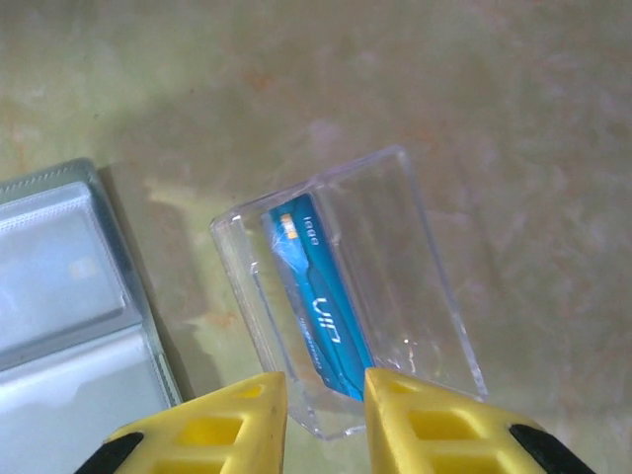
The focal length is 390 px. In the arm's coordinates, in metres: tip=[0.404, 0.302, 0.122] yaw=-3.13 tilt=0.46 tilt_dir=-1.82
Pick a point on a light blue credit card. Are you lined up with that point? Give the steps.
Light blue credit card: at (321, 301)
Where the gripper would land: (304, 326)
Offset right in the image ≈ 0.006 m
Offset up in the image ≈ 0.011 m
Image right, in the arm's axes = (cos(yaw), sin(yaw)) = (cos(-3.13), sin(-3.13)) = (-1.000, -0.012)
Image up, in the arm's axes = (-sin(yaw), cos(yaw)) = (0.012, -1.000)
Move = offset right · image right + offset up · image up = 0.006 · (-1.000, -0.012) + 0.011 · (0.012, -1.000) = (-0.006, -0.011) m
Target = tip + move = (0.404, 0.302) + (-0.006, -0.011) = (0.398, 0.291) m
Length of the move = √((-0.006)² + (-0.011)²) = 0.013 m
Lined up (within 0.02 m)? 0.013 < 0.02, so yes
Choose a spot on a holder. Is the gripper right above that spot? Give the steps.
Holder: at (69, 286)
Where the gripper would land: (304, 326)
Offset right in the image ≈ -0.107 m
Offset up in the image ≈ 0.018 m
Image right, in the arm's axes = (cos(yaw), sin(yaw)) = (cos(-3.13), sin(-3.13)) = (-1.000, -0.012)
Image up, in the arm's axes = (-sin(yaw), cos(yaw)) = (0.012, -1.000)
Move = offset right · image right + offset up · image up = -0.107 · (-1.000, -0.012) + 0.018 · (0.012, -1.000) = (0.107, -0.017) m
Target = tip + move = (0.404, 0.302) + (0.107, -0.017) = (0.511, 0.285) m
Length of the move = √(0.107² + (-0.017)²) = 0.108 m
Lined up (within 0.02 m)? 0.108 ≥ 0.02, so no
